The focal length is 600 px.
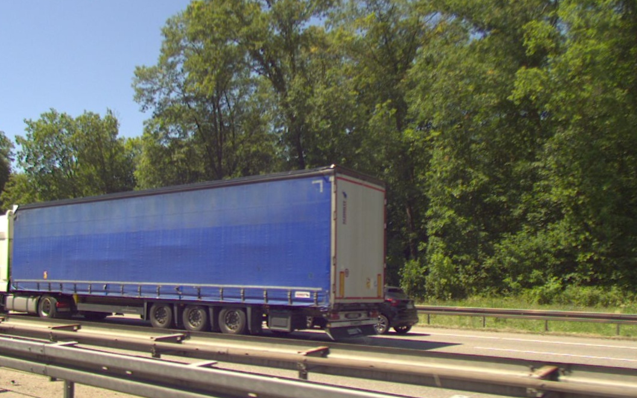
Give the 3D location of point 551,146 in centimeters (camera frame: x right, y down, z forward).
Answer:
(1272, -270, 3673)

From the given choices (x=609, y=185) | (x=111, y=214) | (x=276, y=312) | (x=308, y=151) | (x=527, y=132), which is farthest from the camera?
(x=308, y=151)

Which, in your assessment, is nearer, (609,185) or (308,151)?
(609,185)

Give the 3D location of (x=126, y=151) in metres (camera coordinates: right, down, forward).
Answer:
(-24.75, -6.11, 75.60)

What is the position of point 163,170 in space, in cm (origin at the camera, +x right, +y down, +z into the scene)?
(-1539, -287, 5836)

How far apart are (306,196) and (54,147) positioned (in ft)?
211

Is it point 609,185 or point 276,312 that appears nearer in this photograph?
point 276,312

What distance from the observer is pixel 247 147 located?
5855 cm

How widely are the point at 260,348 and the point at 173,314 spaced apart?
4.16m

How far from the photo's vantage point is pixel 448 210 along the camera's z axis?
14.1 m

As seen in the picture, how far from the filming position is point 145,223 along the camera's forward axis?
1693 cm

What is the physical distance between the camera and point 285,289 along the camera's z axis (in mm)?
14202

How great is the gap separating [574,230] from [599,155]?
4.08 metres

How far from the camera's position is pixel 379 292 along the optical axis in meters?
12.9

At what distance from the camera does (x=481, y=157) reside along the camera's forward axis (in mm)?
43462

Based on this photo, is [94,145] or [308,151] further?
[94,145]

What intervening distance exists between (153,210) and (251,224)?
11.9ft

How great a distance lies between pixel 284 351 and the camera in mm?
12469

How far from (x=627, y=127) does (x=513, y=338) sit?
20.1 metres

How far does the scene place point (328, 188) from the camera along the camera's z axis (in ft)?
45.2

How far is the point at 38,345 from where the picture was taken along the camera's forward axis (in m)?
11.8

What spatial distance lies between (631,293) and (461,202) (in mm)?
22449

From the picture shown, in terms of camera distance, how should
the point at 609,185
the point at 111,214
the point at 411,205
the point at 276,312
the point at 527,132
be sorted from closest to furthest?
the point at 411,205, the point at 276,312, the point at 111,214, the point at 609,185, the point at 527,132
